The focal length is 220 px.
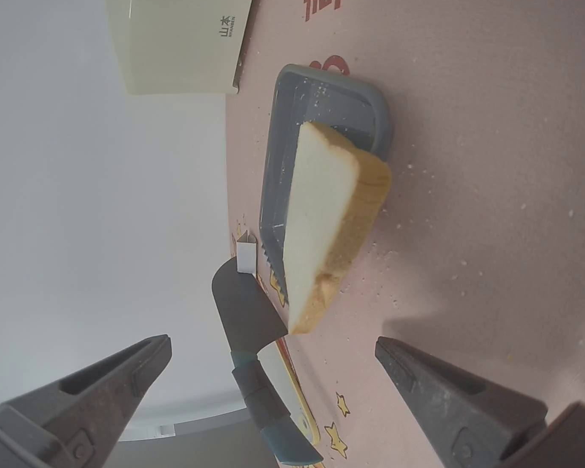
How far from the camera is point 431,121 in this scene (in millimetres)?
64

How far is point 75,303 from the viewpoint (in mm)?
433

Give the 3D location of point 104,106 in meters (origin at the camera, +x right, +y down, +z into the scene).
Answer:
(-0.335, -0.233, 0.281)

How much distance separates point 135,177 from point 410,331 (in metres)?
0.491

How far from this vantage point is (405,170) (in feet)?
0.258

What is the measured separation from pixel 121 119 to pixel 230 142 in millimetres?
214

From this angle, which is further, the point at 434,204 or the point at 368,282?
the point at 368,282

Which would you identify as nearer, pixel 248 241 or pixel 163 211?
pixel 248 241

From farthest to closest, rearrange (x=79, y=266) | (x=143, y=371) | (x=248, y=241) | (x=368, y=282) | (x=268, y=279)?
(x=79, y=266), (x=248, y=241), (x=268, y=279), (x=368, y=282), (x=143, y=371)

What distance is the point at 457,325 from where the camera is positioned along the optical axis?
0.065m

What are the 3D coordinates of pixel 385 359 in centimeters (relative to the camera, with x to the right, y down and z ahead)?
(4.2, 5.6, 8.8)

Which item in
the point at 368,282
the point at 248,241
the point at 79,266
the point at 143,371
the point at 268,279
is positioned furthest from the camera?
the point at 79,266

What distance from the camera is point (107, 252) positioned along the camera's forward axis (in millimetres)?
420

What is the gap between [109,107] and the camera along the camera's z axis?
0.944 ft

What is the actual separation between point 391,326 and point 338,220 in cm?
6.1

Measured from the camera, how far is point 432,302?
75 mm

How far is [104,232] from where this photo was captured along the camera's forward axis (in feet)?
1.301

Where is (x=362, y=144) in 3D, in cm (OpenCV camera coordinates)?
(3.2, -3.9, 9.3)

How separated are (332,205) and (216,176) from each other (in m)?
0.428

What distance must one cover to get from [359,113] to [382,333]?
0.342ft

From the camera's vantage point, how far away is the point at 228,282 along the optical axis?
0.292m

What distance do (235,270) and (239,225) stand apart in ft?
0.349

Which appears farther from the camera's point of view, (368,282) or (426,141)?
(368,282)
